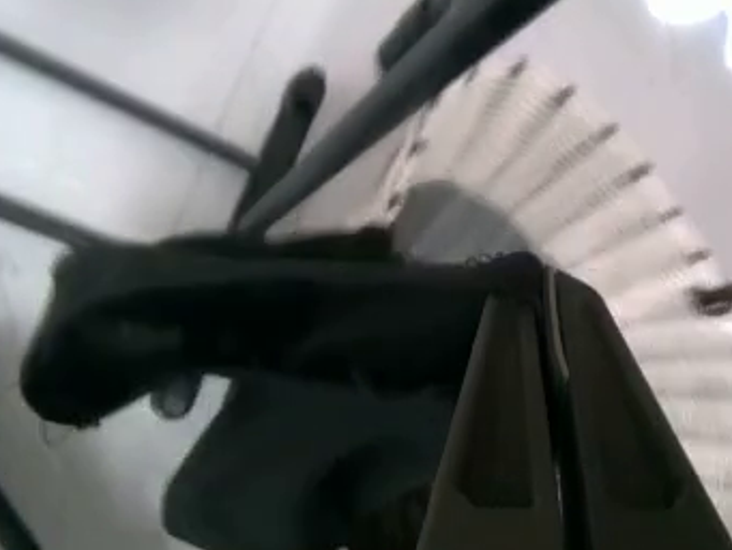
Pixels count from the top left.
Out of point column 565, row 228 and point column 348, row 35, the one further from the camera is point column 348, row 35.
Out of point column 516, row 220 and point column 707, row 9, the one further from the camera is point column 707, row 9.
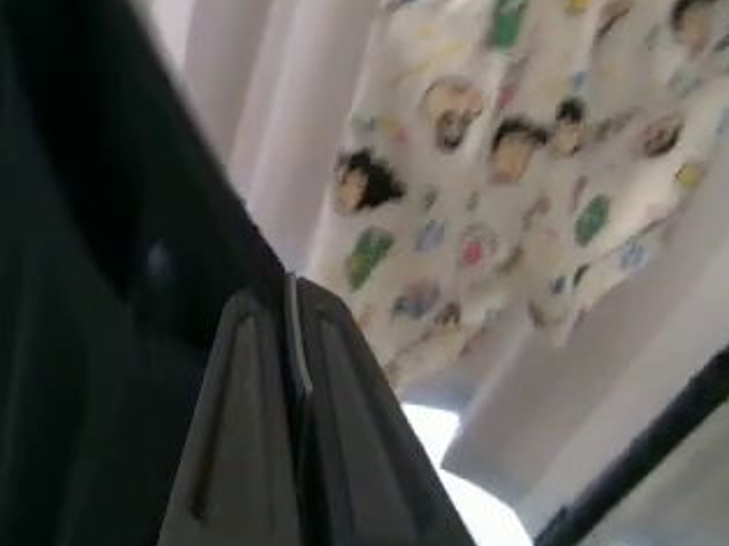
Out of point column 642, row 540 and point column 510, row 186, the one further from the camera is point column 642, row 540.
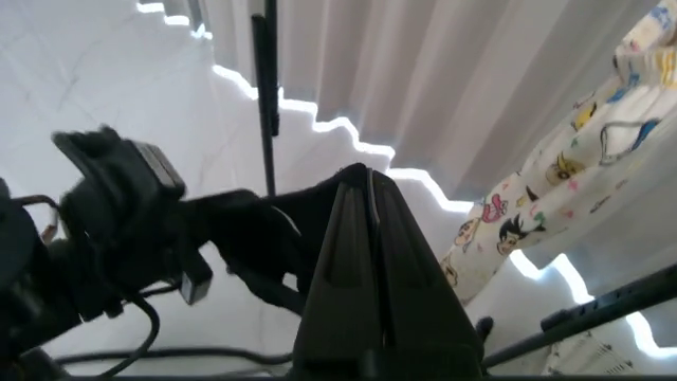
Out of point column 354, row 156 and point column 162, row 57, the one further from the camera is point column 162, row 57.
